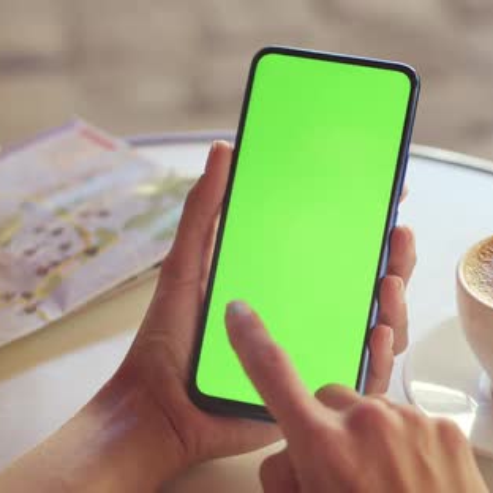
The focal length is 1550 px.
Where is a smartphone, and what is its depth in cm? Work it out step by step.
Position in the image: (307, 218)
Edges: (256, 417), (348, 57)
Apparent span = sqrt((348 - 256)**2 + (417 - 57)**2) = 372 px
Real span ~ 17.3 cm
Depth = focal length * real span / apparent span = 1550 * 17.3 / 372 = 72.1 cm
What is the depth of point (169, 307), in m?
0.74
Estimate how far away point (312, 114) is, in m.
0.72
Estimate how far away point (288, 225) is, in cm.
72.2
